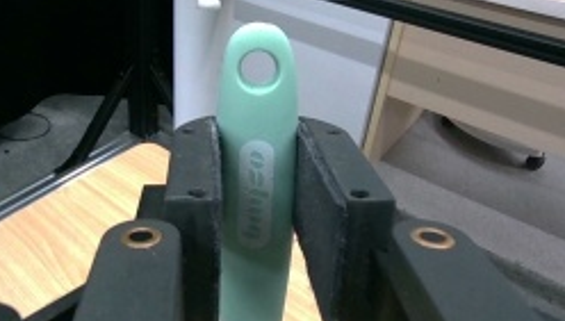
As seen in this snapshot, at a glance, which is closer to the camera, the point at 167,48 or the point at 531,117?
the point at 531,117

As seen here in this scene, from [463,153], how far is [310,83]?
731mm

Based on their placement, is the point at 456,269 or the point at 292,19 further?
the point at 292,19

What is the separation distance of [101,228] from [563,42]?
0.899 m

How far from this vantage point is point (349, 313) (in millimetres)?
84

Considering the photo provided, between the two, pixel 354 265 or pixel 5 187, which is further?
pixel 5 187

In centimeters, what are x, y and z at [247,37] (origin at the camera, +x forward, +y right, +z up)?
(9.2, -0.7, 2.3)

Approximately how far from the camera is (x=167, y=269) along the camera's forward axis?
6.3 centimetres

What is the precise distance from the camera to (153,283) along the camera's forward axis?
60 mm

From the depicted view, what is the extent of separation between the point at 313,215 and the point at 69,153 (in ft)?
5.778

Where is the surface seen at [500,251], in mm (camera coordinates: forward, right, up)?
(1620, 647, -272)

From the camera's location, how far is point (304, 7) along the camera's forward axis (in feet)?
5.139

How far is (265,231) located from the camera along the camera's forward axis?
0.115 m

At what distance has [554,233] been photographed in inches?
68.04

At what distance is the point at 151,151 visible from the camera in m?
0.740

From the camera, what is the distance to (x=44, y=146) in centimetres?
170.0

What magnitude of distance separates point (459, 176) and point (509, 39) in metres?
0.971
